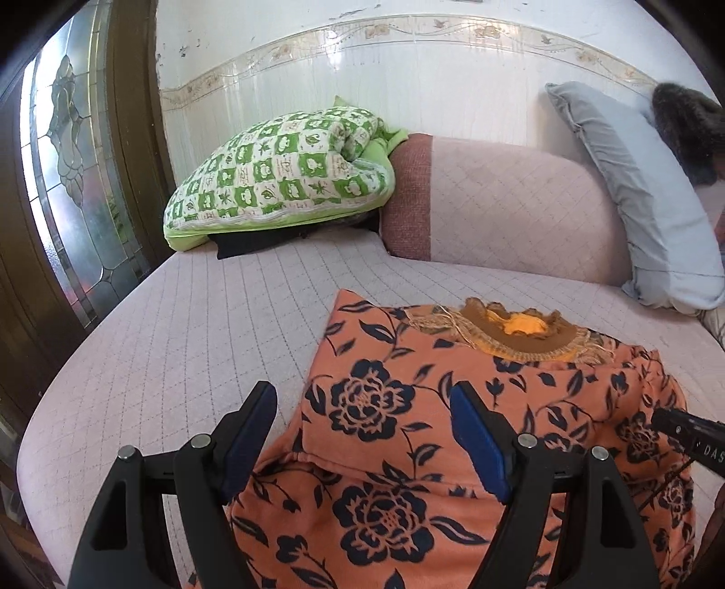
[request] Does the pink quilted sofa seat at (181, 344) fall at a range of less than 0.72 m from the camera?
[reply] yes
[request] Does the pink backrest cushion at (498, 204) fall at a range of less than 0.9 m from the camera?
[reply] yes
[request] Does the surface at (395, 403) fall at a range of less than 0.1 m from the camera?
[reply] no
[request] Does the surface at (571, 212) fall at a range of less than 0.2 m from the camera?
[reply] no
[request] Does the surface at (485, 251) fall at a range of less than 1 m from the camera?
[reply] yes
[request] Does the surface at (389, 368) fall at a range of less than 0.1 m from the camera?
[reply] no
